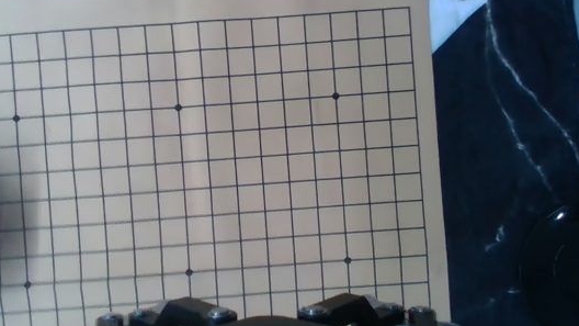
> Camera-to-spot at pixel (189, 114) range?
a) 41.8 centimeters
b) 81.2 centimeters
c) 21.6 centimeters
a
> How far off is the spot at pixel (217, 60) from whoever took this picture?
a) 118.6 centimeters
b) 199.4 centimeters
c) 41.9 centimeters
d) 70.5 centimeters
c
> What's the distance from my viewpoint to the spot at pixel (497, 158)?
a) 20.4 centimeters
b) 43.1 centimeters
b
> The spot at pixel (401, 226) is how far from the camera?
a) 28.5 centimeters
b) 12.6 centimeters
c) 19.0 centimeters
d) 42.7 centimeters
d
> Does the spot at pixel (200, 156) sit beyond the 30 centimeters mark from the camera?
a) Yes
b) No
a
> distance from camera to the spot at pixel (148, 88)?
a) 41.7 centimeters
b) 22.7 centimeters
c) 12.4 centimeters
a
